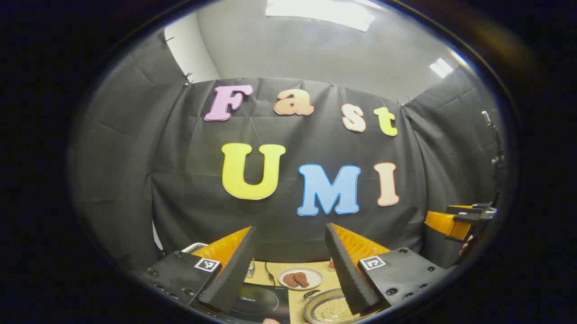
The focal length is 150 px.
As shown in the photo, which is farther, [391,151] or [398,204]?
[391,151]

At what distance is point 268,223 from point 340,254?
2.237 feet

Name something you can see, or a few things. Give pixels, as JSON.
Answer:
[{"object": "cable", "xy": [271, 276]}, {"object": "small loop handle", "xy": [310, 293]}, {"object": "black induction cooktop", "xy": [261, 303]}, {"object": "pot", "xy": [331, 308]}]

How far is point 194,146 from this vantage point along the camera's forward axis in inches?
28.56

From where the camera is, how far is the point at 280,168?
0.746 metres

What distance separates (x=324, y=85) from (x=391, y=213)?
124.1cm

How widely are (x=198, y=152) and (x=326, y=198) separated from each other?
30.53 inches

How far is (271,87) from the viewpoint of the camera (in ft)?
3.290

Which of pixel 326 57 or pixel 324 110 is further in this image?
pixel 326 57

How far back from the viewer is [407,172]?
758 millimetres

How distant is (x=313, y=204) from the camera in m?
0.713

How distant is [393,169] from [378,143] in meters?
0.224

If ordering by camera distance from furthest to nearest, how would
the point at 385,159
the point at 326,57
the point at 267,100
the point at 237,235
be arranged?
the point at 326,57 > the point at 267,100 > the point at 385,159 > the point at 237,235

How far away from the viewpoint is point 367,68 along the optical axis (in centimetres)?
152.9

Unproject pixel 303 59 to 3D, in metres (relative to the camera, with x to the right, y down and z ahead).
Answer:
(0.243, -1.817, 1.653)

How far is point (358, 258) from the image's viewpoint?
2.74 inches

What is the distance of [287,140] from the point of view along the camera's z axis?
79.8 cm

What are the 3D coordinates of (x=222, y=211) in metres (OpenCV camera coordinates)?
(-0.349, 0.291, 0.667)
